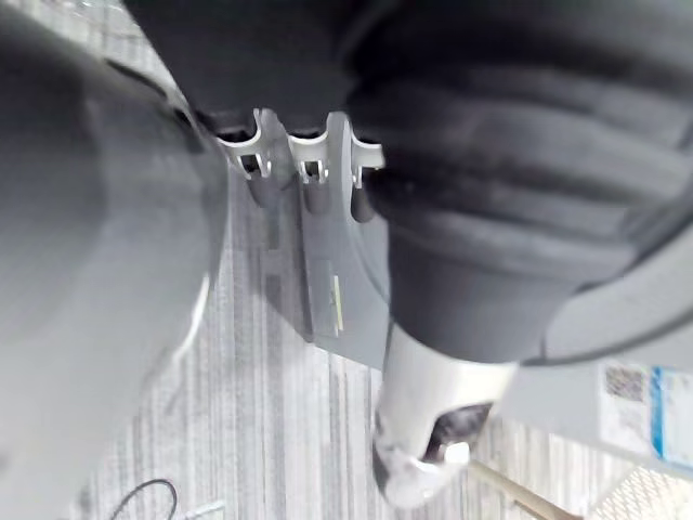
How far from the camera would you say point (368, 503) is? -> approximately 28.6 inches
Give the depth of point (538, 401) relative to the camera. -> approximately 11.8 inches
What is the Euclidean distance between point (141, 116) and point (368, 503)? -> approximately 33.3 inches
